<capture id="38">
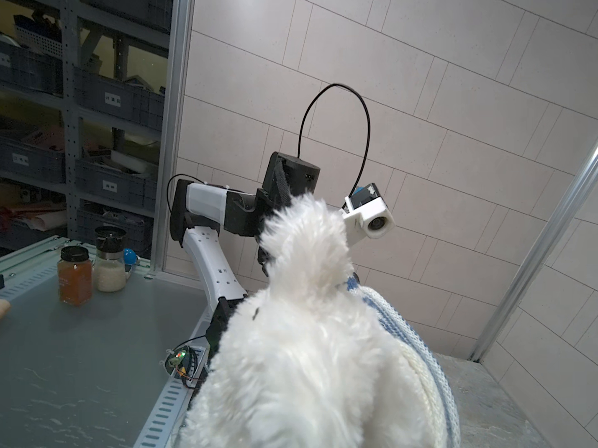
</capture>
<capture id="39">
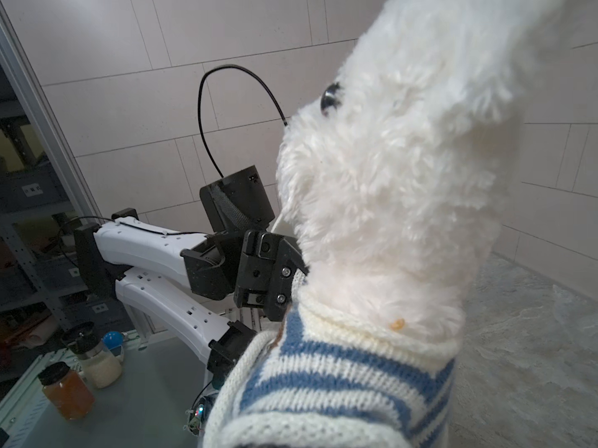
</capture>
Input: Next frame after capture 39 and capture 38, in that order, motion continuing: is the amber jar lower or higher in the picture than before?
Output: higher
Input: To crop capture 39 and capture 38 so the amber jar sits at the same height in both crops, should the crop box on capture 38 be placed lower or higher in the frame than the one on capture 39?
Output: higher
